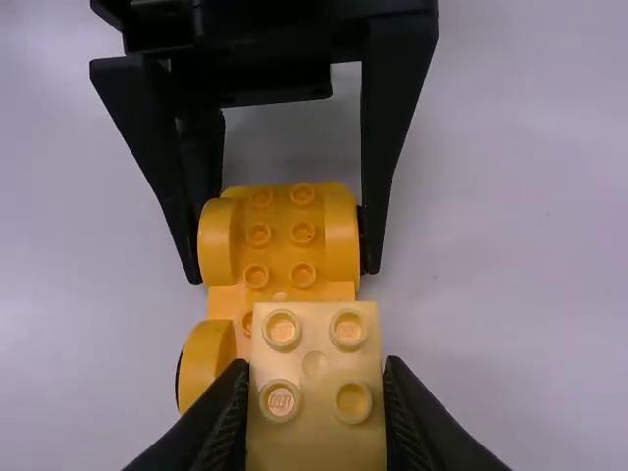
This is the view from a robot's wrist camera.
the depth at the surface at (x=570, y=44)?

19.7 cm.

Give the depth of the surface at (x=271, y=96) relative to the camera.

15.1 cm.

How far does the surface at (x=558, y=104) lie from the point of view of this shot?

18.1 cm.

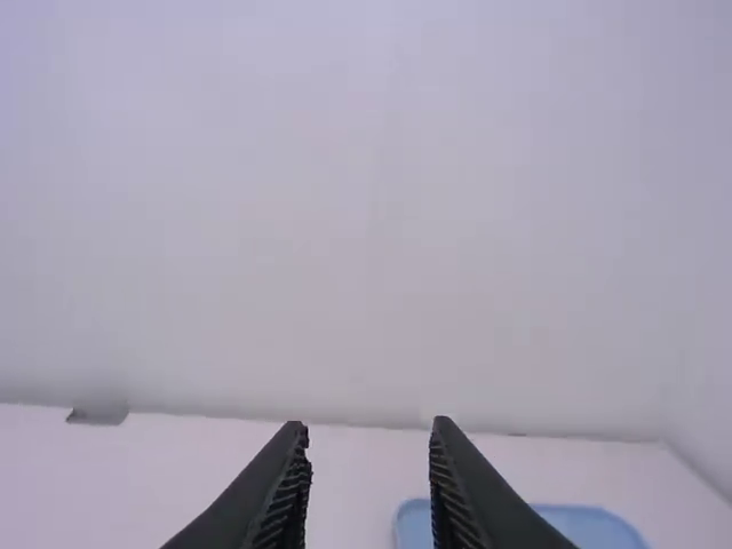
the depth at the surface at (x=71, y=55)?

47.5 cm.

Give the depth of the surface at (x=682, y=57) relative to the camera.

52.9 cm.

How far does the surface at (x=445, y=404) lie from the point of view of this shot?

64.3 cm.

